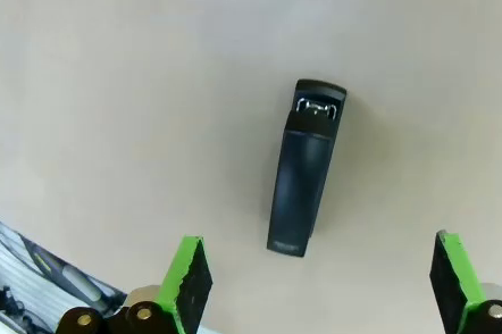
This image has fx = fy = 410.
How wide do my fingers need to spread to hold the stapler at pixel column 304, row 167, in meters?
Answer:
~0.029 m
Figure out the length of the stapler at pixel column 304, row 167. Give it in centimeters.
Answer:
~11.9 cm
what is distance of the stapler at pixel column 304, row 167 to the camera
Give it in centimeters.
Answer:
~22.6 cm
